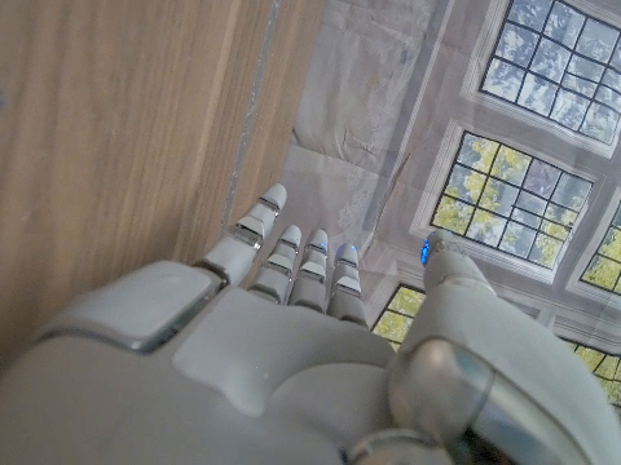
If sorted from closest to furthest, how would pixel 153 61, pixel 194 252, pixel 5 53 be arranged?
pixel 5 53, pixel 153 61, pixel 194 252

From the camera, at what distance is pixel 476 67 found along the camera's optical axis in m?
0.49

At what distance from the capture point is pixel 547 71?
48.7 centimetres

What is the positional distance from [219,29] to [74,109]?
109 millimetres

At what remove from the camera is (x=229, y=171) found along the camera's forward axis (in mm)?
263

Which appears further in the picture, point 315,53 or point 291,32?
point 315,53

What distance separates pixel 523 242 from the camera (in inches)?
20.59

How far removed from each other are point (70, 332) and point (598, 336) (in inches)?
33.44

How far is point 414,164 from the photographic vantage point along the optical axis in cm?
51.2

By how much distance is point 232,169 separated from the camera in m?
0.27

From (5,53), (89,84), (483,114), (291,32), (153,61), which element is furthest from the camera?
(483,114)

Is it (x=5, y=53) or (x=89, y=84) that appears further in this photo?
(x=89, y=84)

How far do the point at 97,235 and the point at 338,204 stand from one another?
1.409 feet

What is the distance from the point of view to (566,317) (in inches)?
21.80

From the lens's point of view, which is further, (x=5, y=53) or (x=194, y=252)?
(x=194, y=252)

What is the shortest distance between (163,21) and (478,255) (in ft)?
1.84

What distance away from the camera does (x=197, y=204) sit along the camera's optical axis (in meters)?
0.21

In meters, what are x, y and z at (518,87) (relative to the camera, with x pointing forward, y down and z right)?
(0.490, -0.234, 0.363)

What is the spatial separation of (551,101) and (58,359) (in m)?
0.69

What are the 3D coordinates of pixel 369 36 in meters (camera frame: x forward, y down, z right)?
(0.504, -0.313, 0.103)

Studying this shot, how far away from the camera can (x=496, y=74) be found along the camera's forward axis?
1.604ft

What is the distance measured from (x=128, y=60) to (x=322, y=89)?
1.467 ft

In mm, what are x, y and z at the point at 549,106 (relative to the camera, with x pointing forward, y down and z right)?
(494, -206, 424)
